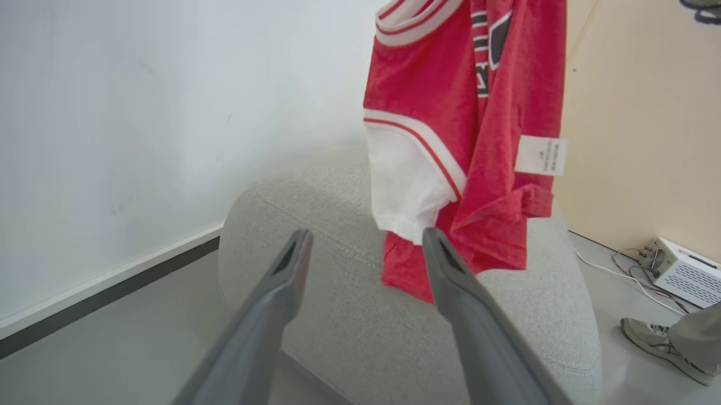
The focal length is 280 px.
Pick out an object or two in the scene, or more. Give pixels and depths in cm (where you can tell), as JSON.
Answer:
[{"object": "pale box", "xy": [684, 272]}, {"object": "seat", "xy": [338, 315], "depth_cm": 34.6}]

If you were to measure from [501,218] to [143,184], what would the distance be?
0.578 metres

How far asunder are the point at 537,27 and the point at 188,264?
763 millimetres

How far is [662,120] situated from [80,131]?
1.792m

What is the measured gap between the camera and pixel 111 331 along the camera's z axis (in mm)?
482

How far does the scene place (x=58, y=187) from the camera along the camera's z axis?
0.377 meters

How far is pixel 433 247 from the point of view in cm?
9.4

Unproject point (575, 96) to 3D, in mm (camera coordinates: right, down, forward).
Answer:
(944, -527, 1179)

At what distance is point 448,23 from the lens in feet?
0.684

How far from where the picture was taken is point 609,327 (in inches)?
32.12

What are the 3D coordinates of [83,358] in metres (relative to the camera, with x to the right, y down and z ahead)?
(-0.468, 0.242, 0.432)

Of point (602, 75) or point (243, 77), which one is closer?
point (243, 77)

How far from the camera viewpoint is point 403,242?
0.273 metres

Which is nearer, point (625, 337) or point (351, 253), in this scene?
point (351, 253)

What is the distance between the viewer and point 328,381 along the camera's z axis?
40.3 cm

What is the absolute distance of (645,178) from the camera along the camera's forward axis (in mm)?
1143

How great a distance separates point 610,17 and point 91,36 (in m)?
1.612

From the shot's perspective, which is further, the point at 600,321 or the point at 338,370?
the point at 600,321
